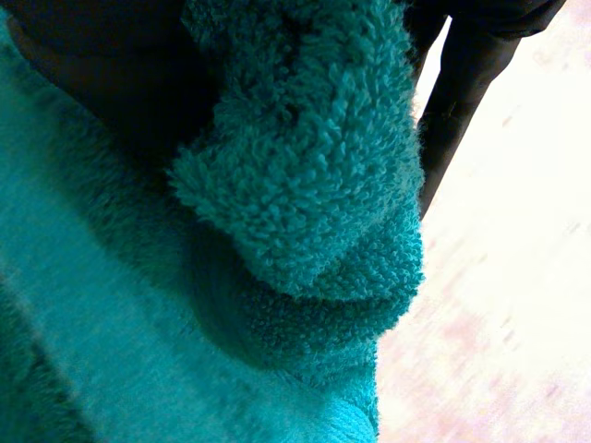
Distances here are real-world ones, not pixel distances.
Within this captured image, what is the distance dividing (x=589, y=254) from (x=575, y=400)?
0.762ft

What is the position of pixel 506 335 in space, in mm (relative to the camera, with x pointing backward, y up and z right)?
(-525, -171, 312)

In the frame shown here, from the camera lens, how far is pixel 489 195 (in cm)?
57.7

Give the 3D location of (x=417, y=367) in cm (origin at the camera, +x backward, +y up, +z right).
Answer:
(-47.9, -19.8, 16.6)

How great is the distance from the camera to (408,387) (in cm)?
47.0

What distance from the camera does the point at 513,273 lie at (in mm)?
553

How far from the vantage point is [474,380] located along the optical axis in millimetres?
495

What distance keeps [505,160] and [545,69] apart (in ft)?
0.727

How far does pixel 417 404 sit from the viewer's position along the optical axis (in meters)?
0.467

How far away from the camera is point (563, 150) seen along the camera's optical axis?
0.636 meters

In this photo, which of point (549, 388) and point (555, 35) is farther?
point (555, 35)

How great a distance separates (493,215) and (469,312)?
0.161 metres

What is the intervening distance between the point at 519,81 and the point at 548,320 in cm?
41.4

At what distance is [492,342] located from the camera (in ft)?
1.695

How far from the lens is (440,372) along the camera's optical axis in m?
0.486

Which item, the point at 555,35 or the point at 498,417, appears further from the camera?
the point at 555,35

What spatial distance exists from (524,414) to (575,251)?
0.909 feet

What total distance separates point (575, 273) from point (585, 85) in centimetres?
36.9

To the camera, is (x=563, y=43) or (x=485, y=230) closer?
(x=485, y=230)

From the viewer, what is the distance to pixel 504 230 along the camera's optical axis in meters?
0.567

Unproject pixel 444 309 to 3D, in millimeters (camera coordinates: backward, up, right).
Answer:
(-510, -128, 214)
